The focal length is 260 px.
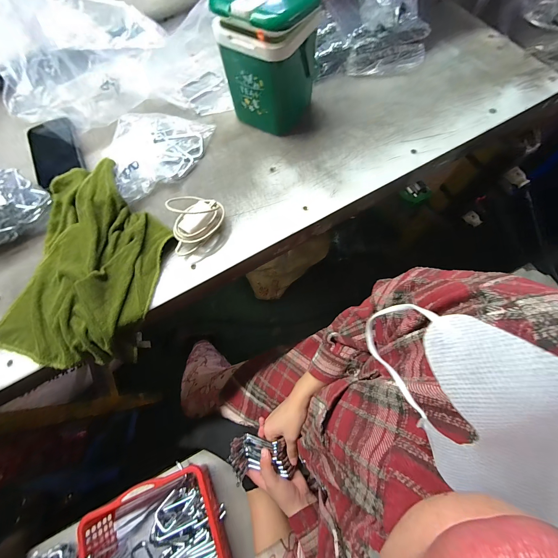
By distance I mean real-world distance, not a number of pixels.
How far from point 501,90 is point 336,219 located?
14.55 inches

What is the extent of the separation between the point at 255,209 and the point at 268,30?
0.214m

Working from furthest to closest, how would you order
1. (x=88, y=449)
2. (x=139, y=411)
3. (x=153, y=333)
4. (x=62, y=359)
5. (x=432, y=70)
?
(x=153, y=333) → (x=139, y=411) → (x=88, y=449) → (x=432, y=70) → (x=62, y=359)

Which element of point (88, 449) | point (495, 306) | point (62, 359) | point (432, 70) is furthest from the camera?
point (88, 449)

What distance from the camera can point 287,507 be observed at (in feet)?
1.438

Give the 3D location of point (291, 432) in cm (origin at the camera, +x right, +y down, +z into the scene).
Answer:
(2.2, 27.2, 46.6)

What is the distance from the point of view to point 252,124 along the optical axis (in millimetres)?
459

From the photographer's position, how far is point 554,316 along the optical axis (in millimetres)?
140

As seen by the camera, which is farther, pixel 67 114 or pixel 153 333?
pixel 153 333

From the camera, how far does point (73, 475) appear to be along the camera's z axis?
0.801 meters

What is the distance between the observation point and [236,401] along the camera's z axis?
1.919ft

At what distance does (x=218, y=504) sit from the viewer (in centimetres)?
58.2

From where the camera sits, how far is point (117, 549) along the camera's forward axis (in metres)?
0.564

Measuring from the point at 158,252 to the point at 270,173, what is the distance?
0.216m

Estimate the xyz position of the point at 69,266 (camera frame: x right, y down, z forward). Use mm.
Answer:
(-307, -19, 385)

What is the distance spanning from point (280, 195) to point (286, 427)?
404mm

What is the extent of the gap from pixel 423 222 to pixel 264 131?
0.662 m

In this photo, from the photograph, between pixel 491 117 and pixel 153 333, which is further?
pixel 153 333

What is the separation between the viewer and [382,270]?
1193 mm

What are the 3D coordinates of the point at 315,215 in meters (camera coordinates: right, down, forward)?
(0.056, -0.097, 0.400)

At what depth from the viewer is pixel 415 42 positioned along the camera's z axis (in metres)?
0.485

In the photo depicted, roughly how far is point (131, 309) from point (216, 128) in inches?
13.49

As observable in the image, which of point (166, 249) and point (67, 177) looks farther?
point (67, 177)
